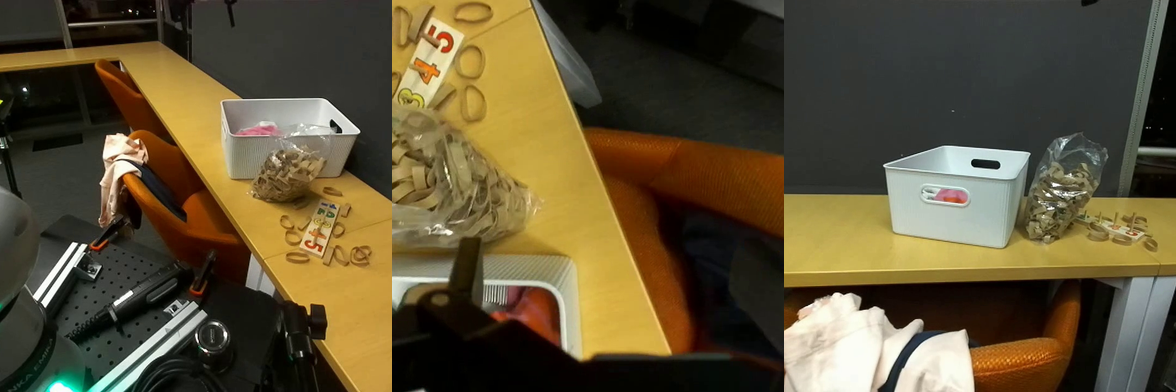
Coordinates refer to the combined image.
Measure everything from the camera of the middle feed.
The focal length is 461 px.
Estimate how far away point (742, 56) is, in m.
1.19
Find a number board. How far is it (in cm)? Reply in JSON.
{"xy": [432, 60], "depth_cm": 62.2}
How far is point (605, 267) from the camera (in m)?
0.59
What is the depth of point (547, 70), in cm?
59.0
